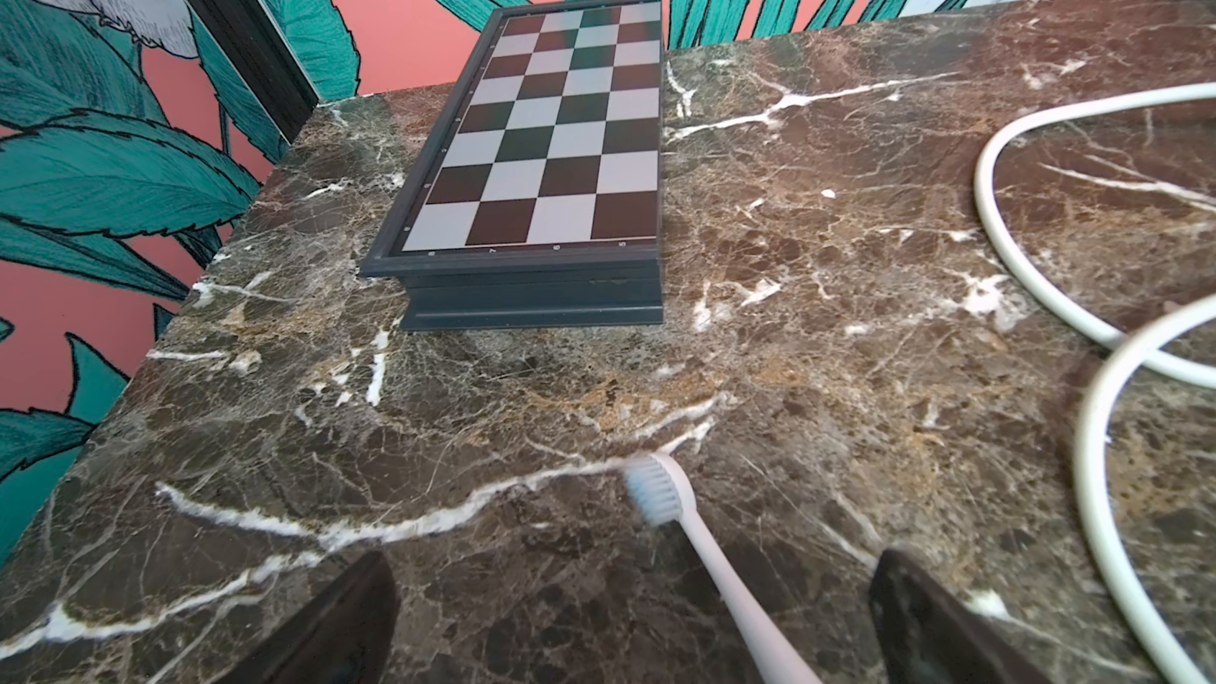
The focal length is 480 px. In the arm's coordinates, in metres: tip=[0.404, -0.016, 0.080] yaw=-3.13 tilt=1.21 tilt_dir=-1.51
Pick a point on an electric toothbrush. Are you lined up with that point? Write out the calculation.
Electric toothbrush: at (729, 601)
Going straight down, the gripper lands at: (660, 641)
Error right in the picture ~ 0.021 m
Error up in the picture ~ 0.007 m
Picture right, in the arm's axes = (cos(yaw), sin(yaw)) = (cos(-3.13), sin(-3.13)) = (-1.000, -0.012)
Picture up, in the arm's axes = (-sin(yaw), cos(yaw)) = (0.012, -1.000)
Move = error right * picture right + error up * picture up = 0.021 * (-1.000, -0.012) + 0.007 * (0.012, -1.000) = (-0.021, -0.007) m
New position = tip + move = (0.404, -0.016) + (-0.021, -0.007) = (0.383, -0.023) m
Length of the move = sqrt((-0.021)**2 + (-0.007)**2) = 0.022 m
Lined up (within 0.02 m)? 0.022 >= 0.02, so no
